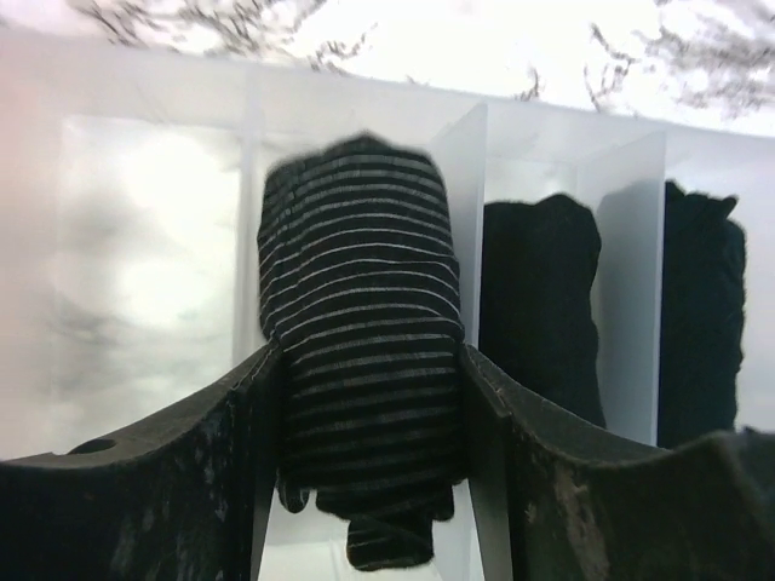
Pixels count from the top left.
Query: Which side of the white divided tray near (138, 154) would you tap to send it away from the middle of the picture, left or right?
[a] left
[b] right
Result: [b]
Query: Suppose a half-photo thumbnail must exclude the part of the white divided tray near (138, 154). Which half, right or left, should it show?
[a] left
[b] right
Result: [b]
